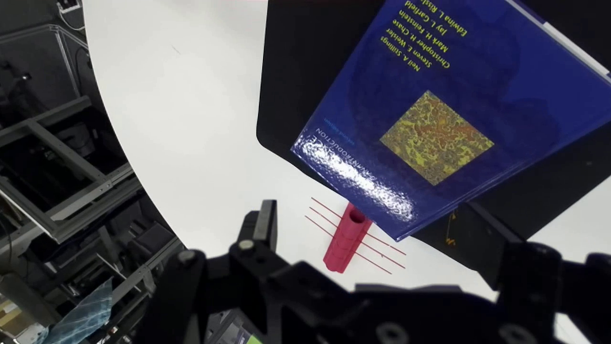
Estimate depth: pixel (34, 310). Answer: Maybe 3.13 metres.
Can you tell me whether pixel (89, 151) or the book located at (516, 104) is closer to the camera? Answer: The book located at (516, 104) is closest.
Who's closer to the camera, pixel (231, 33) or pixel (241, 252)? Answer: Pixel (241, 252) sits closer.
In this picture, how far from the camera is pixel (118, 291)? Answer: The camera is 2.72 metres from pixel (118, 291).
Which is closer: pixel (139, 210), pixel (441, 155)? Answer: Pixel (441, 155) sits closer.
Not the pixel distance, the real one: how far is pixel (241, 252) from the book located at (516, 104)? Answer: Around 0.26 metres, point to point.
